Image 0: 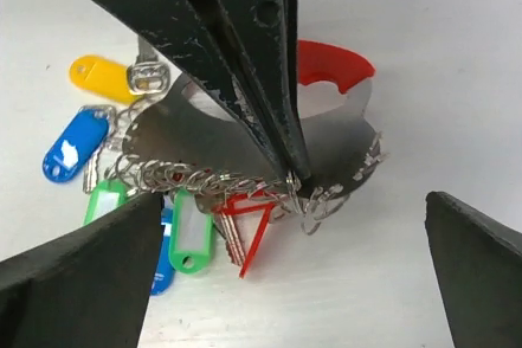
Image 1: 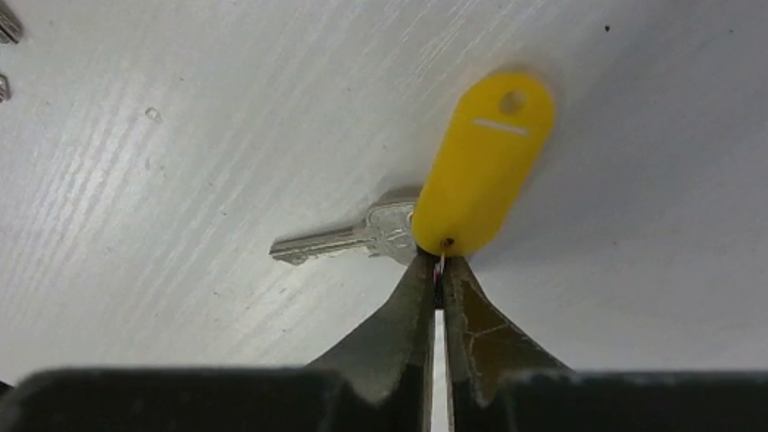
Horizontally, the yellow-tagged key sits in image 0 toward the left.
